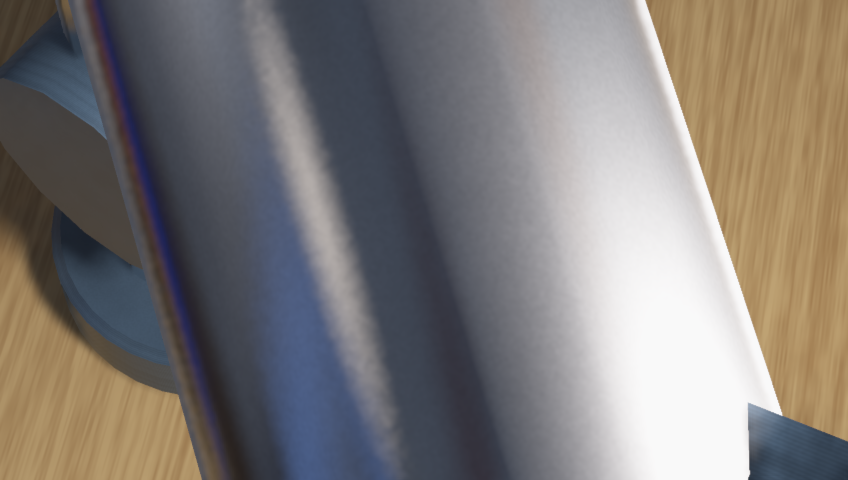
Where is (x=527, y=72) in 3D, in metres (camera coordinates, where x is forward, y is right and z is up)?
(0.229, 0.012, 0.019)

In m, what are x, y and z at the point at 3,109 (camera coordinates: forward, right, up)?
(0.663, -0.141, 0.044)

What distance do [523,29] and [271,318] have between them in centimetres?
4.5

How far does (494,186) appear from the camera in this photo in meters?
0.22

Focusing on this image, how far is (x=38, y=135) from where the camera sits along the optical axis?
660 mm

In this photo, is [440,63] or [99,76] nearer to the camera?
[440,63]

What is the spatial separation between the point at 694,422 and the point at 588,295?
1.9 centimetres

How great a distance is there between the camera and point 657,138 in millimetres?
240

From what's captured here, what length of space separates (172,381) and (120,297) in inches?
1.50

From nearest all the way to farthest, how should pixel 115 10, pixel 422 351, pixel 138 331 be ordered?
pixel 422 351
pixel 115 10
pixel 138 331

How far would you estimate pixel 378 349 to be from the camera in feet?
0.73

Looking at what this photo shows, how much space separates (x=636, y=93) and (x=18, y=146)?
1.556ft

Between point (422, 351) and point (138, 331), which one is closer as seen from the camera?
point (422, 351)

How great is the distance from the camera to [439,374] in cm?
22.0

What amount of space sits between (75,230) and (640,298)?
1.861 ft

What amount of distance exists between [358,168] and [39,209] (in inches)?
24.00

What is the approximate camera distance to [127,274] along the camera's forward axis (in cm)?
76.3

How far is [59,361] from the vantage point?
0.78 m

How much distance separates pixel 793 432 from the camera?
0.754 ft

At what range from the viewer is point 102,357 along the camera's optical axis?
0.78 m

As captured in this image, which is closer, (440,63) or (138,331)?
(440,63)

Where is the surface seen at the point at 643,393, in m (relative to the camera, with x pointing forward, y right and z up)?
(0.223, 0.025, -0.017)

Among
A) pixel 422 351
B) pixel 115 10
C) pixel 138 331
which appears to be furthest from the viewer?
pixel 138 331
